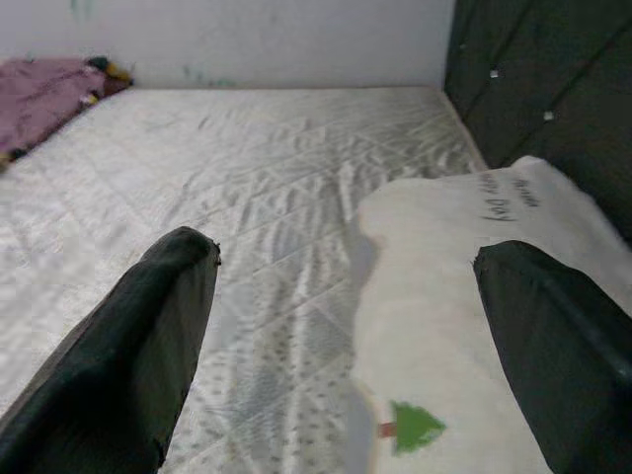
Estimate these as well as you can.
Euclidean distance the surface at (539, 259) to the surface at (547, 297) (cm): 1.3
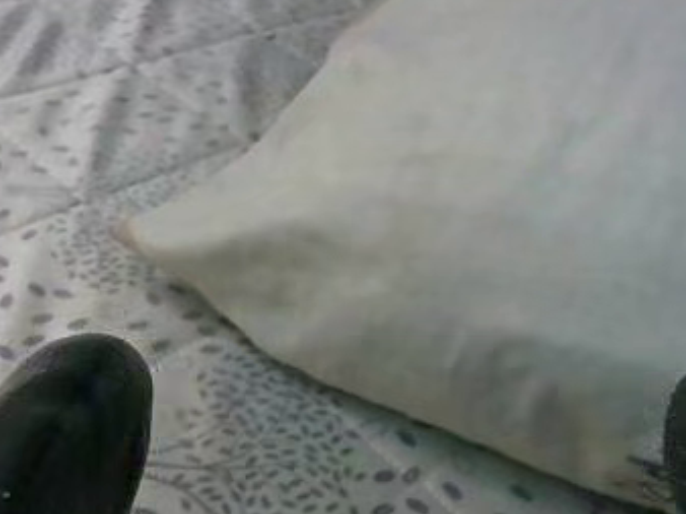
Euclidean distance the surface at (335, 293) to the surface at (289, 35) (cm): 31.5
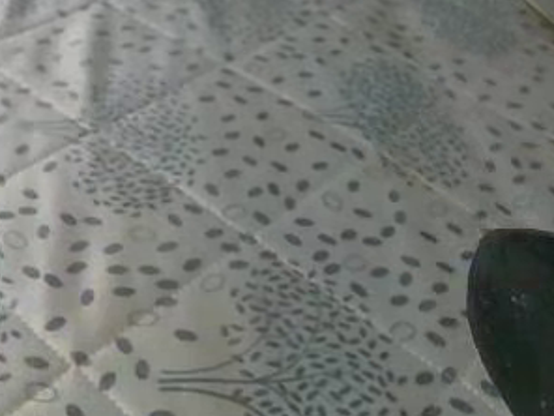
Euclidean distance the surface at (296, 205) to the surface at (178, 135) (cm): 7.0
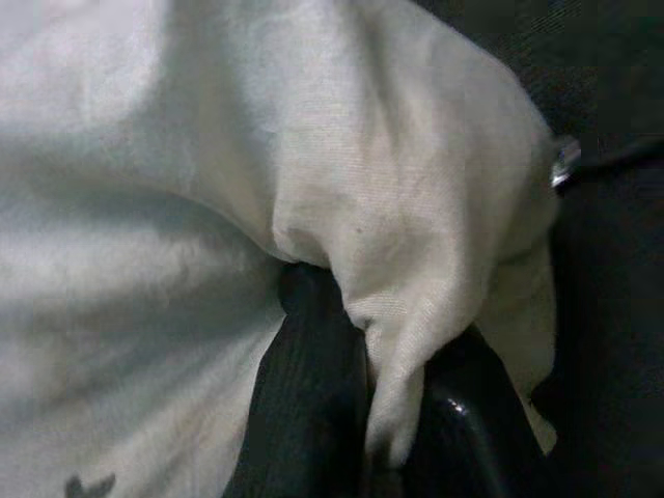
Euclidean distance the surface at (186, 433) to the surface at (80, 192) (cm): 4.8
